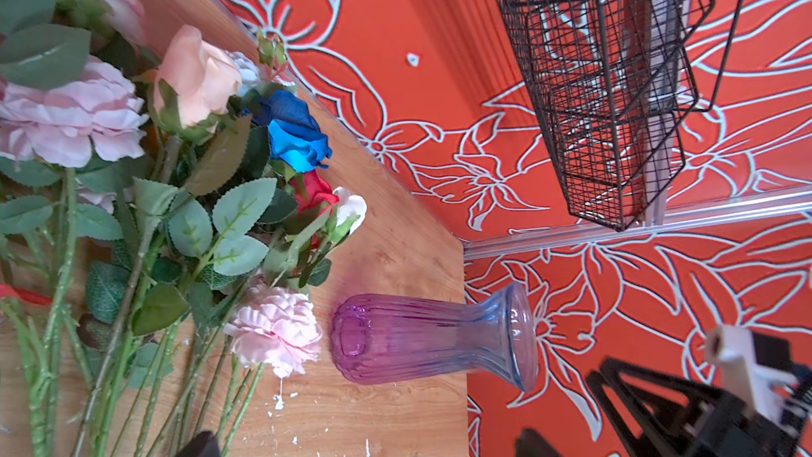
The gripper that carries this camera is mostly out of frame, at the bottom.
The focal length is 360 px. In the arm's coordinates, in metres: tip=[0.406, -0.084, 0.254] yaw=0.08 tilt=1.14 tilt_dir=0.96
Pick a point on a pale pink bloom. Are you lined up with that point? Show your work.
Pale pink bloom: at (200, 70)
Going straight down, the gripper lands at: (62, 406)
Gap right in the picture ~ -0.001 m
Gap up in the picture ~ 0.179 m
Picture right, in the arm's axes = (cos(yaw), sin(yaw)) = (cos(0.08), sin(0.08)) = (0.997, 0.080)
Picture up, in the arm's axes = (-sin(yaw), cos(yaw)) = (-0.080, 0.997)
Move = gap right * picture right + gap up * picture up = -0.001 * (0.997, 0.080) + 0.179 * (-0.080, 0.997) = (-0.015, 0.178) m
New position = tip + move = (0.406, -0.084) + (-0.015, 0.178) = (0.391, 0.094) m
Distance to move = sqrt((-0.015)**2 + 0.178**2) = 0.179 m
Lined up (within 0.02 m)? 0.179 >= 0.02, so no
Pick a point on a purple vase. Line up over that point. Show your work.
Purple vase: at (397, 337)
Going straight down, the gripper lands at: (62, 406)
Gap right in the picture ~ 0.256 m
Gap up in the picture ~ 0.050 m
Picture right, in the arm's axes = (cos(yaw), sin(yaw)) = (cos(0.08), sin(0.08)) = (0.997, 0.080)
Picture up, in the arm's axes = (-sin(yaw), cos(yaw)) = (-0.080, 0.997)
Move = gap right * picture right + gap up * picture up = 0.256 * (0.997, 0.080) + 0.050 * (-0.080, 0.997) = (0.251, 0.070) m
New position = tip + move = (0.406, -0.084) + (0.251, 0.070) = (0.657, -0.014) m
Distance to move = sqrt(0.251**2 + 0.070**2) = 0.261 m
Lined up already (within 0.02 m)? 0.261 >= 0.02, so no
